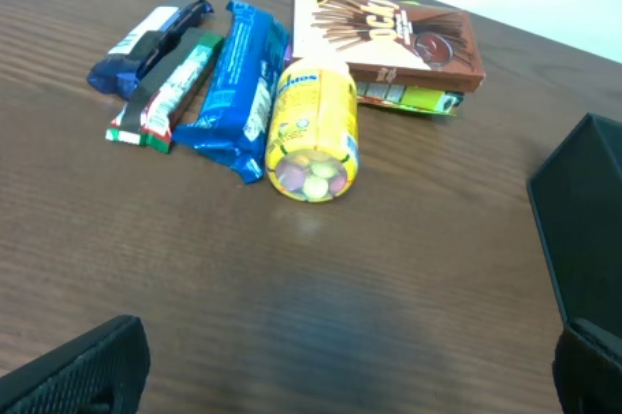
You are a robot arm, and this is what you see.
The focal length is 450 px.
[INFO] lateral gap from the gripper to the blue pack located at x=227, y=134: Left by 7.1cm
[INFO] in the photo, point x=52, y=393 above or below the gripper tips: Below
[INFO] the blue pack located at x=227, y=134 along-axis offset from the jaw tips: 17.6cm
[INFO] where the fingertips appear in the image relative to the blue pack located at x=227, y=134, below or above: Below
